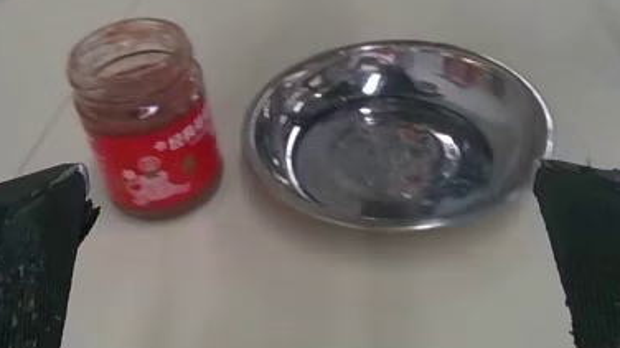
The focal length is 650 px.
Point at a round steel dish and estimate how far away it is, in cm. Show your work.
Position in the image: (399, 134)
Opposite edges: (244, 136), (551, 136)
Apparent size = 551 - 244 = 307 px
Physical size ≈ 13.9 cm
Depth = focal length * physical size / apparent size = 650 * 13.9 / 307 = 29.4 cm
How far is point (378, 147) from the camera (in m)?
0.322
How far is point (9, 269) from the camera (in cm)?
7.0
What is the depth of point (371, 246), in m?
0.281
